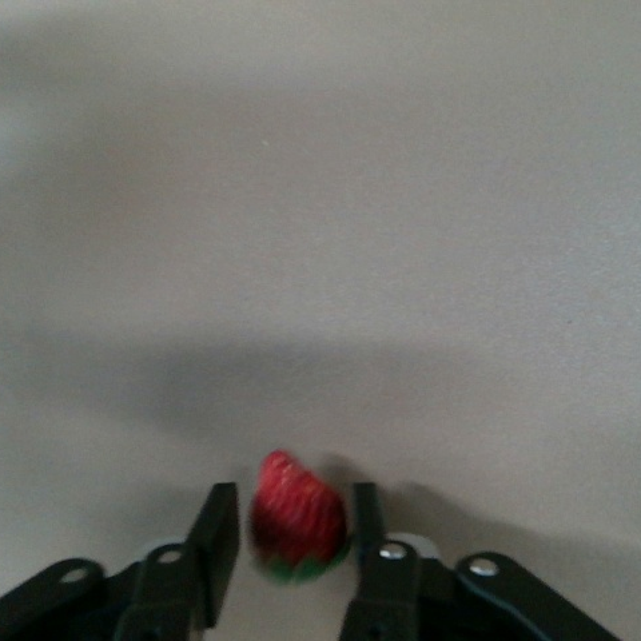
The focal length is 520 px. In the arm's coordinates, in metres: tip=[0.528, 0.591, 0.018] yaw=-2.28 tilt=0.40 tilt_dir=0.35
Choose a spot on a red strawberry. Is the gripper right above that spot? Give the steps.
Red strawberry: at (299, 526)
Spot straight below the gripper: (293, 510)
Offset right in the image ≈ 0.012 m
Offset up in the image ≈ 0.003 m
Image right, in the arm's axes = (cos(yaw), sin(yaw)) = (cos(-2.28), sin(-2.28)) = (-0.651, -0.759)
Image up, in the arm's axes = (-sin(yaw), cos(yaw)) = (0.759, -0.651)
Move = offset right · image right + offset up · image up = 0.012 · (-0.651, -0.759) + 0.003 · (0.759, -0.651) = (-0.006, -0.011) m
Target = tip + move = (0.528, 0.591) + (-0.006, -0.011) = (0.522, 0.580) m
Length of the move = √((-0.006)² + (-0.011)²) = 0.013 m
Lined up (within 0.02 m)? 0.013 < 0.02, so yes
